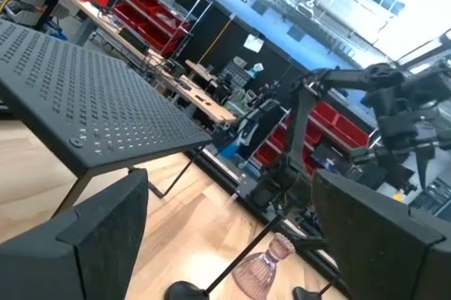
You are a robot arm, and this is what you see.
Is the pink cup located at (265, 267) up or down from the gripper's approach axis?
down
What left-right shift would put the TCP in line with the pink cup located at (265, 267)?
right: 7.9 cm
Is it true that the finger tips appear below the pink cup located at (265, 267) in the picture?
no
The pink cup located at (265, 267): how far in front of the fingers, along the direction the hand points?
27.0 cm
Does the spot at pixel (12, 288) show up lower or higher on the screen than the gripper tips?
lower
